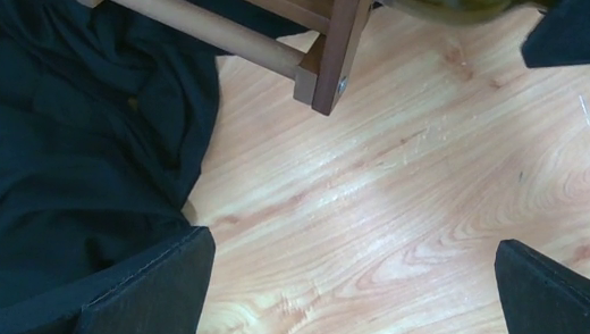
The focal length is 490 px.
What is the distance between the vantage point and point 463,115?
13.60 inches

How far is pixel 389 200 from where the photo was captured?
0.367 metres

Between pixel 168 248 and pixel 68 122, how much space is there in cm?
28.0

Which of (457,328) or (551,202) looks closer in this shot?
(551,202)

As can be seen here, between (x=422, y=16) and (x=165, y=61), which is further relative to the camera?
(x=165, y=61)

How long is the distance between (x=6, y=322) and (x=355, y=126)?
11.91 inches

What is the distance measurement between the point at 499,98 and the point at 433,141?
0.056 metres

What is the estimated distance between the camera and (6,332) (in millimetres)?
73

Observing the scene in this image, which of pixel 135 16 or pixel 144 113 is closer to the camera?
pixel 135 16

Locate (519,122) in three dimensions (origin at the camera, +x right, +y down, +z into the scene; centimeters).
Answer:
(16.1, -3.3, 33.7)

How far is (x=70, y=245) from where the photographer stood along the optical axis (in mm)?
347

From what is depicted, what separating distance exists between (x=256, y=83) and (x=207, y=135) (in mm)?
54

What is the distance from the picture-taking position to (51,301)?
0.093 meters

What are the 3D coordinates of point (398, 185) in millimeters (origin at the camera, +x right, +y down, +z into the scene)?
(79, 14, 364)

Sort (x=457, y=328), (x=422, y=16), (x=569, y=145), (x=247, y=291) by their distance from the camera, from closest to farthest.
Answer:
1. (x=422, y=16)
2. (x=569, y=145)
3. (x=457, y=328)
4. (x=247, y=291)

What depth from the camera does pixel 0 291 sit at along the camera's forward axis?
35.7 centimetres

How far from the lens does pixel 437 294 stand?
36.8 centimetres

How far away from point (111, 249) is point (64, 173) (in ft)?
0.202

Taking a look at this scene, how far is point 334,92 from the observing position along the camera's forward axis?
0.648 feet

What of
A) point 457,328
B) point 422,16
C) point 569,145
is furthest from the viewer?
point 457,328

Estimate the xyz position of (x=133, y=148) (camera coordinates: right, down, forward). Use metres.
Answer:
(-0.118, -0.014, 0.379)

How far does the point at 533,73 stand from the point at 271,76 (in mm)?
190

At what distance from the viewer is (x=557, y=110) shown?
0.329 metres
